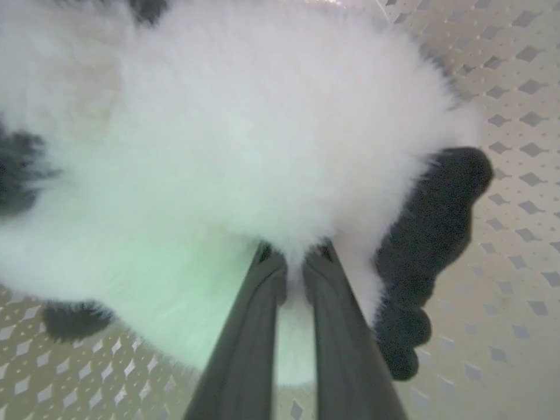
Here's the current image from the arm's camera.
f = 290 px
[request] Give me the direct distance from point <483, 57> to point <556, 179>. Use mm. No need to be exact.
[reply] 63
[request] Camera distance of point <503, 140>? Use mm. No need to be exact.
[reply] 119
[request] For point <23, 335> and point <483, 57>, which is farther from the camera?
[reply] point <23, 335>
